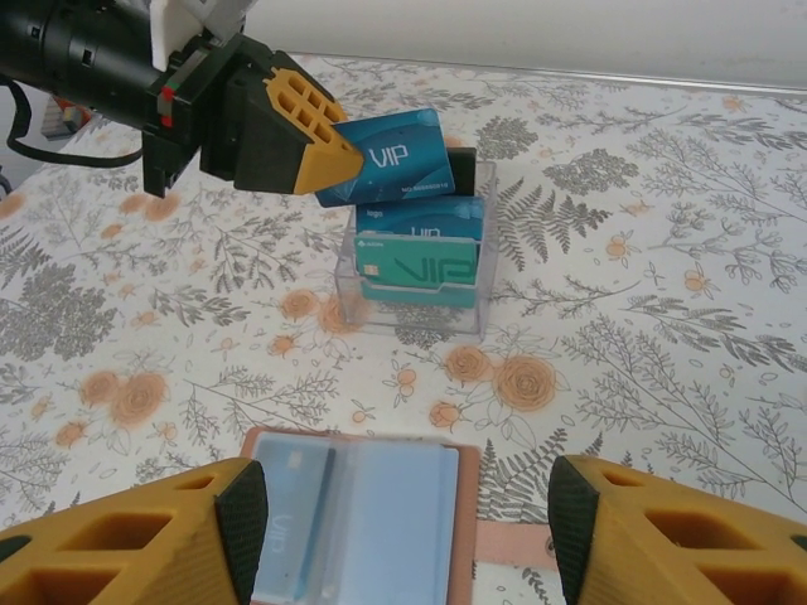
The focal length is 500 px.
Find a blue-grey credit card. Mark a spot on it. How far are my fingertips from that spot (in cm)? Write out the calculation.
Where the fingertips would meet: pixel (407, 482), depth ≈ 9.4 cm
Blue-grey credit card: pixel (407, 167), depth ≈ 28.2 cm
Ahead = object depth - fingertip depth = 28.2 - 9.4 = 18.8 cm
Right of the fingertips ≈ 0.1 cm
Down from the fingertips ≈ -11.1 cm
Distance = sqrt(ahead^2 + right^2 + down^2) = sqrt(18.8^2 + 0.1^2 + (-11.1)^2) = 21.8 cm
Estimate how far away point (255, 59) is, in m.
0.247
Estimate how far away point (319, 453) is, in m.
0.318
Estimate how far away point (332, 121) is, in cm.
28.0
